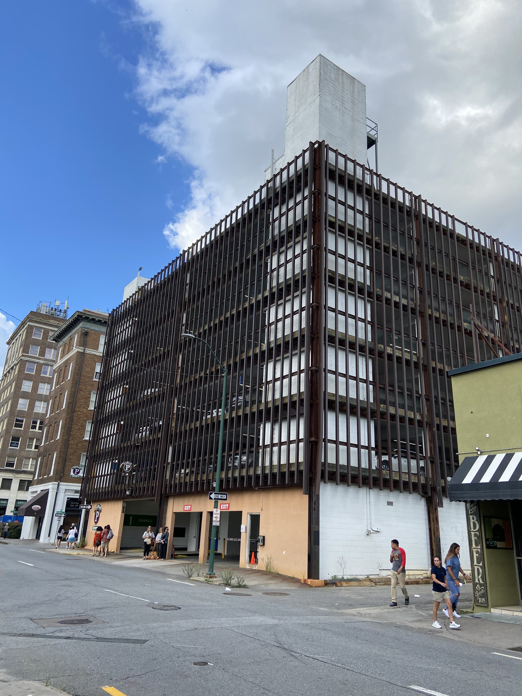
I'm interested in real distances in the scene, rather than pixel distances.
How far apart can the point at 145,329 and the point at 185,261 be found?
7989mm

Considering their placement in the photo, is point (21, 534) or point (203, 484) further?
point (21, 534)

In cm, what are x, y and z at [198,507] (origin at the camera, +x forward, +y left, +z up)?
(3388, 396, -1010)

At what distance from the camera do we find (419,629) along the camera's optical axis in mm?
12141

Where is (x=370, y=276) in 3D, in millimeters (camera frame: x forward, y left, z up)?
(30750, -6338, 4105)

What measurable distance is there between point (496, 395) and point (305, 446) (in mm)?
11294

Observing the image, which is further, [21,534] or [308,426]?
[21,534]

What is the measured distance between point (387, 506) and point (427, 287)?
14.2 m

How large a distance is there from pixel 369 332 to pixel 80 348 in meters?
43.0

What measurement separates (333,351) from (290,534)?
362 inches

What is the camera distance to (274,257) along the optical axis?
31891 mm

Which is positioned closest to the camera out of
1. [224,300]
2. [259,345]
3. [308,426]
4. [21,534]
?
[308,426]

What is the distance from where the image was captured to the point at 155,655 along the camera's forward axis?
26.6ft

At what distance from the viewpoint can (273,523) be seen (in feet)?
87.2

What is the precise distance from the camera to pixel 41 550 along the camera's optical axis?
41.5 metres

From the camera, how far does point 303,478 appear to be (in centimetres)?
2469

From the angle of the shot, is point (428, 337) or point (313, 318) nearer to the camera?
point (313, 318)

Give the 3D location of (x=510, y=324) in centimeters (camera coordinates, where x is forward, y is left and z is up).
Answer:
(3888, -1821, 169)

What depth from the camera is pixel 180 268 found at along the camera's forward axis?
43594mm

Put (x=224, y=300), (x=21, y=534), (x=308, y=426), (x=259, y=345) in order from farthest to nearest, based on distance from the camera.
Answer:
(x=21, y=534) → (x=224, y=300) → (x=259, y=345) → (x=308, y=426)

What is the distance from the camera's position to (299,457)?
83.6 ft

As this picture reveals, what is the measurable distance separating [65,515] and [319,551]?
4261 cm

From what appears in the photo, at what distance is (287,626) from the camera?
11.1 m
